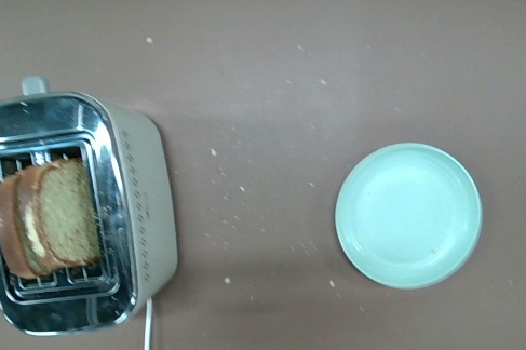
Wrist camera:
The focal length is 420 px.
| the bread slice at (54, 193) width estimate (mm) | 71 |
